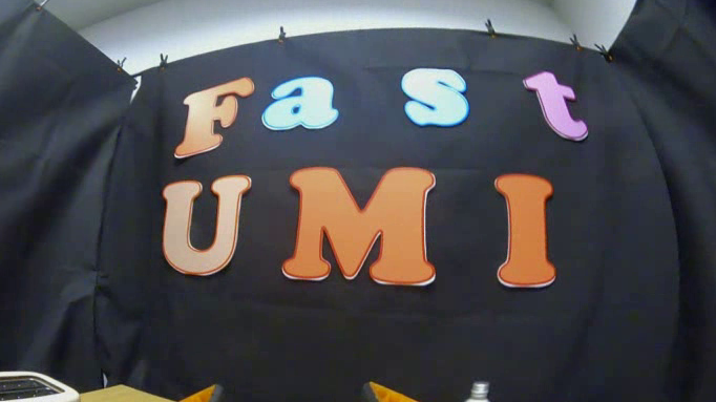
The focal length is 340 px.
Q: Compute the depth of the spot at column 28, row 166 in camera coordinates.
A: 72.3 cm
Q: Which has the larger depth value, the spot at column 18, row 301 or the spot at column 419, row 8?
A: The spot at column 419, row 8
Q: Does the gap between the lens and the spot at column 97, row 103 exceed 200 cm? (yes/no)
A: No
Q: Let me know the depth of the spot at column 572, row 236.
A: 78.0 cm
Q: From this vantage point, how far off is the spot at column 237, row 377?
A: 73.6 cm
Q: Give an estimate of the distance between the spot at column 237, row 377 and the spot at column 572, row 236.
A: 97.5 cm
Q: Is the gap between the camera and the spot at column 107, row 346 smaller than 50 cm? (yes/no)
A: No
